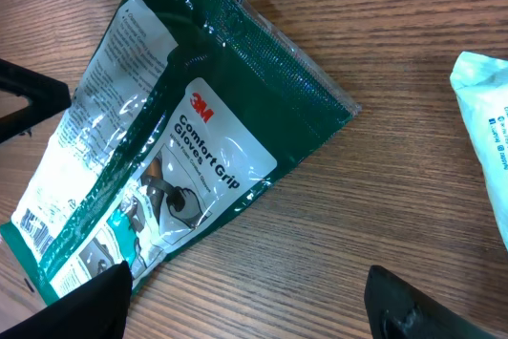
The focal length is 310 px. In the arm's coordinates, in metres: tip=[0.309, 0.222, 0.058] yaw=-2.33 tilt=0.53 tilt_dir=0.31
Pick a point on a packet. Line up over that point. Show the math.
Packet: at (207, 106)
Going straight down, the gripper lands at: (312, 213)
Offset right in the image ≈ -0.051 m
Offset up in the image ≈ 0.052 m
Image right, in the arm's axes = (cos(yaw), sin(yaw)) = (cos(-2.33), sin(-2.33)) = (-0.688, -0.725)
Image up, in the arm's axes = (-sin(yaw), cos(yaw)) = (0.725, -0.688)
Move = offset right × image right + offset up × image up = -0.051 × (-0.688, -0.725) + 0.052 × (0.725, -0.688) = (0.073, 0.001) m
Goal = tip + move = (0.309, 0.222) + (0.073, 0.001) = (0.382, 0.223) m
Distance to move = √(0.073² + 0.001²) = 0.073 m
Lined up to begin with (within 0.02 m)? 0.073 ≥ 0.02, so no
